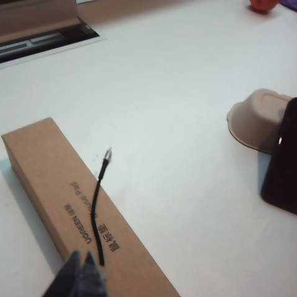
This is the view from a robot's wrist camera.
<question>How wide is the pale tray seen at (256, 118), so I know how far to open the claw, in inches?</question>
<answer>3.5 inches</answer>
